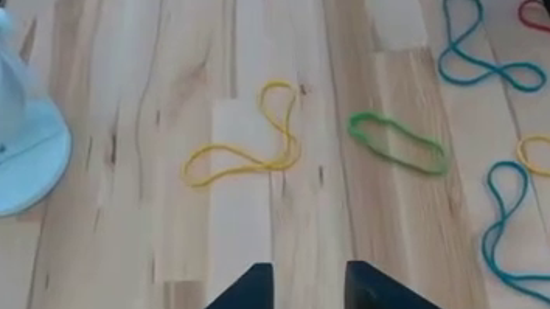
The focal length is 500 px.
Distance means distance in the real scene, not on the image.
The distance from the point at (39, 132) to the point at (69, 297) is 13.8 cm.
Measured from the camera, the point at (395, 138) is 36.8 cm away.
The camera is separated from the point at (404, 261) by 31.9 cm.
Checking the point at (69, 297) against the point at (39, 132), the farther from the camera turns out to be the point at (39, 132).
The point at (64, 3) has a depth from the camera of 50.5 cm.
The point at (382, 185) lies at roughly 35.0 cm from the camera.
